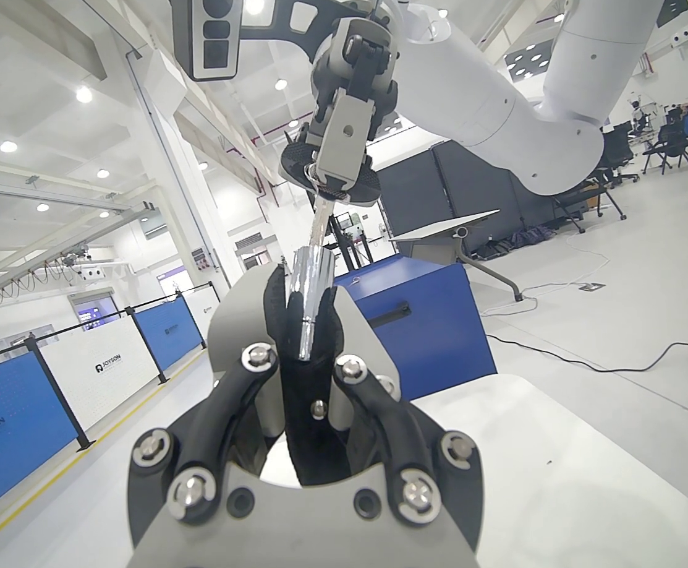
distance pixel (368, 301) to pixel (8, 229) (m) = 7.0
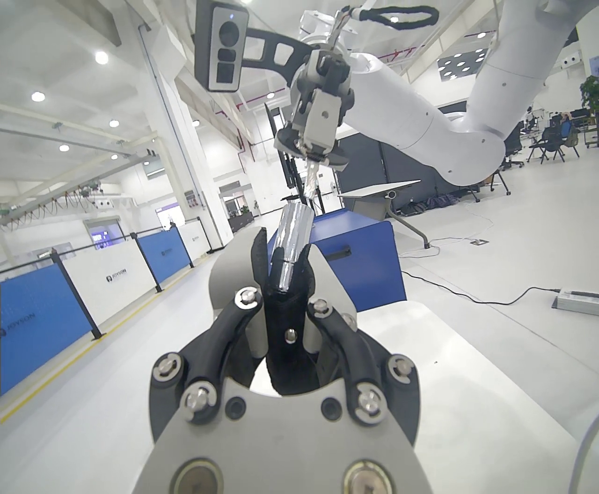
distance pixel (149, 56) to the lock at (293, 233) (m) = 6.0
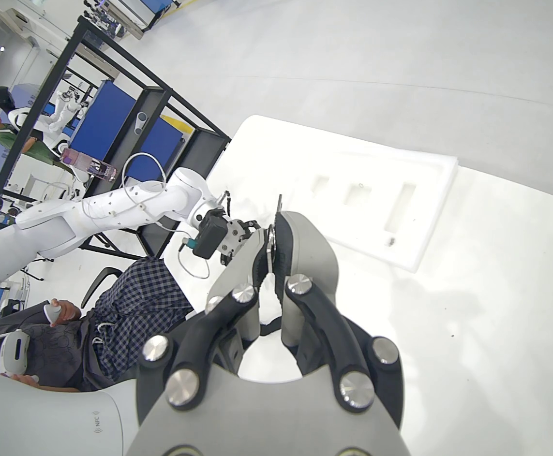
distance pixel (447, 86) to pixel (350, 234) (m) = 1.2
